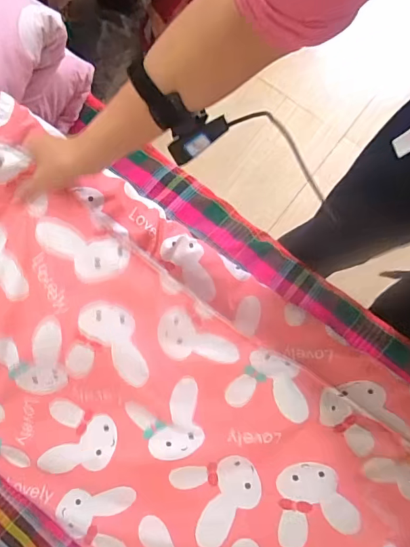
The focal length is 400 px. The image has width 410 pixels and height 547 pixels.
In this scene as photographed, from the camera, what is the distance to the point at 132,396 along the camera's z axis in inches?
22.78

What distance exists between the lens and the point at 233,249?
2.586ft

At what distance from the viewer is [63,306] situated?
0.53 meters

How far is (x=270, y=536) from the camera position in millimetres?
572

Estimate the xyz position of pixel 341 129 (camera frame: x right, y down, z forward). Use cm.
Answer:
(45.0, -49.3, 155.7)

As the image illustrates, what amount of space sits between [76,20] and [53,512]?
4.779 feet

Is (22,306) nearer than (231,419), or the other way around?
(22,306)

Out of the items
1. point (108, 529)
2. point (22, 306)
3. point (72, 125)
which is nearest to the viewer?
point (22, 306)

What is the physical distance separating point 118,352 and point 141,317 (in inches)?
2.39

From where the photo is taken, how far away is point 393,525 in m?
0.63

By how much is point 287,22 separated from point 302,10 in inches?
0.52

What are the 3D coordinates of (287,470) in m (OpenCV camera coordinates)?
(0.114, 0.302, 0.614)

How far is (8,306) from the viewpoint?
0.53m

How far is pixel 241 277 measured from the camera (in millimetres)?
727

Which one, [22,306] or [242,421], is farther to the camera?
[242,421]

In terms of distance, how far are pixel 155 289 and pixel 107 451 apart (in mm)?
262

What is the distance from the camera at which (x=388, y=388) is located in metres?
0.71

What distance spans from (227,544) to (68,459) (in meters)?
0.26

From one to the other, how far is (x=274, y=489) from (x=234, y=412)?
0.13 m

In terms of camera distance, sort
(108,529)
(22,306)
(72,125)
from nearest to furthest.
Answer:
(22,306) < (108,529) < (72,125)

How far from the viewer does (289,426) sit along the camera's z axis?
61.9 centimetres

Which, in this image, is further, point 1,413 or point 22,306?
point 1,413

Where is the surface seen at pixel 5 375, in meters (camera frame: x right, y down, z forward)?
(-0.316, 0.163, 0.571)
